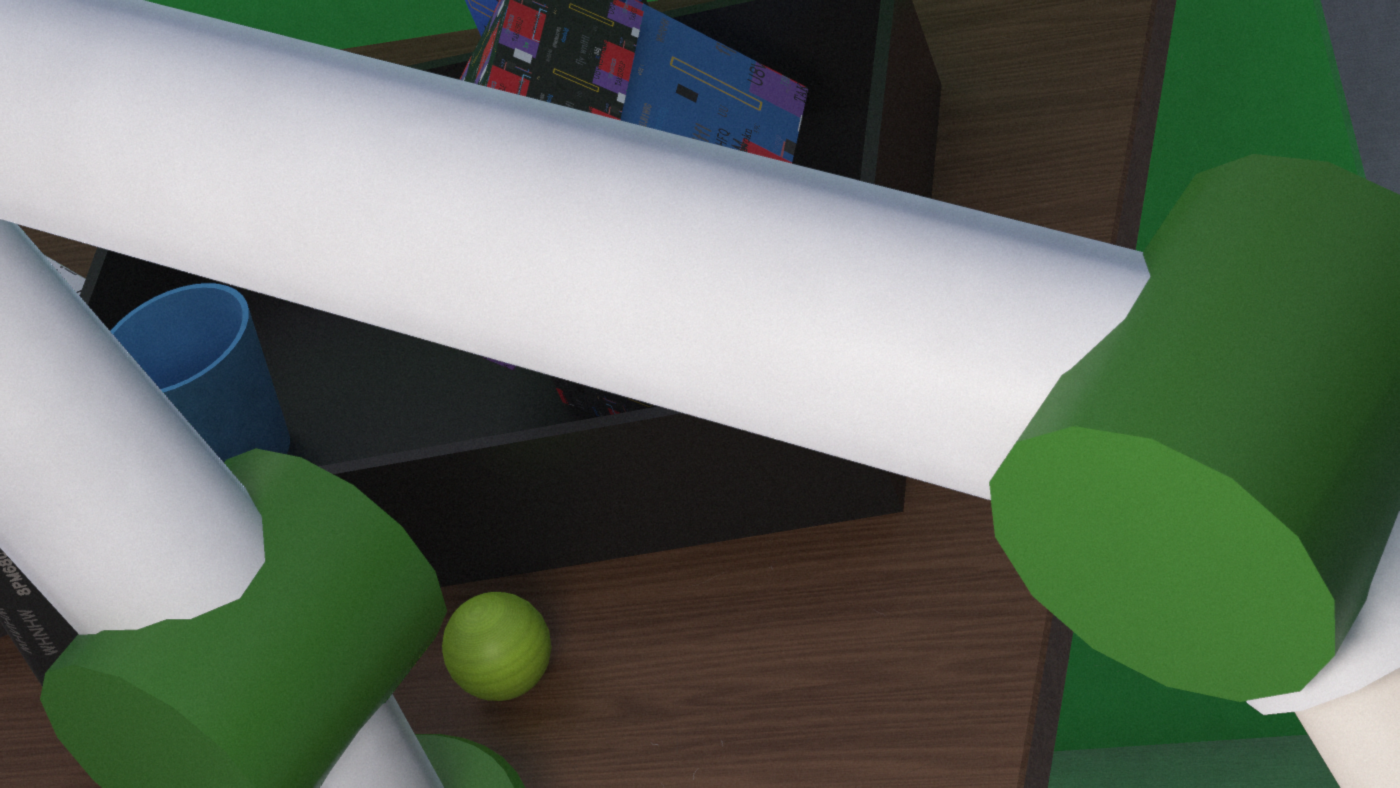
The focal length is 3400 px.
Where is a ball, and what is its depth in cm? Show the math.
Position in the image: (496, 646)
Opposite edges: (458, 608), (534, 684)
Size in the image = sqrt((534 - 458)^2 + (684 - 608)^2) = 107 px
Actual size ≈ 4.5 cm
Distance from the camera = focal length * actual size / size in the image = 3400 * 4.5 / 107 = 143.0 cm
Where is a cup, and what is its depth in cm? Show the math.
Position in the image: (223, 358)
Opposite edges: (160, 295), (289, 444)
Size in the image = sqrt((289 - 160)^2 + (444 - 295)^2) = 197 px
Actual size ≈ 9.2 cm
Distance from the camera = focal length * actual size / size in the image = 3400 * 9.2 / 197 = 158.8 cm
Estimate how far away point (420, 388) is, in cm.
160.9
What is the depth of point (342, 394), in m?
1.626
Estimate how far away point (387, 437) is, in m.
1.589
